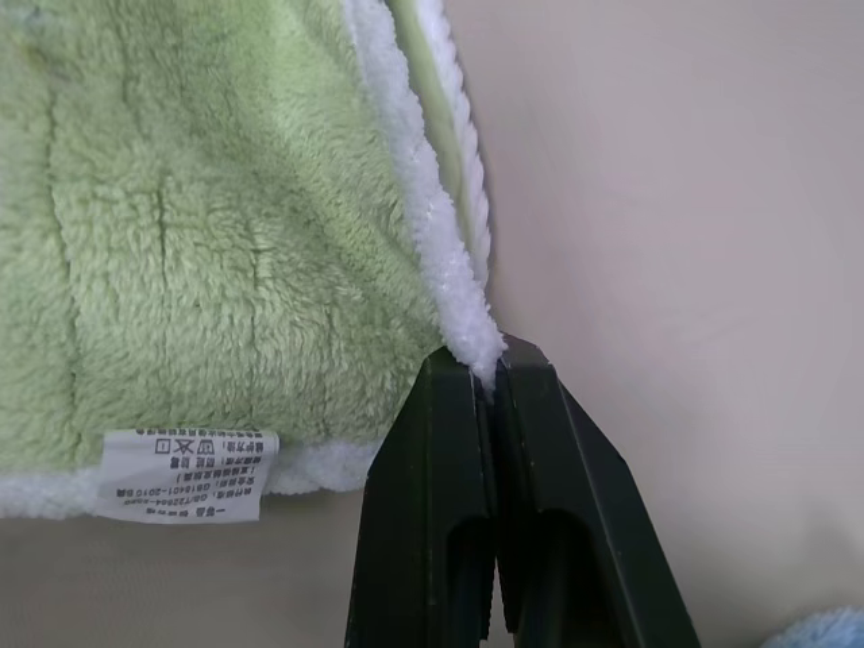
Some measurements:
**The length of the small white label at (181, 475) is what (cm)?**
~2.4 centimetres

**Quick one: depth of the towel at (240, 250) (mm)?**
~88 millimetres

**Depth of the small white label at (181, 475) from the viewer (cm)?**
~8.0 centimetres

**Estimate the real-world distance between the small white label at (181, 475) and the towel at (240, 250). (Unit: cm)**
~3.7 centimetres

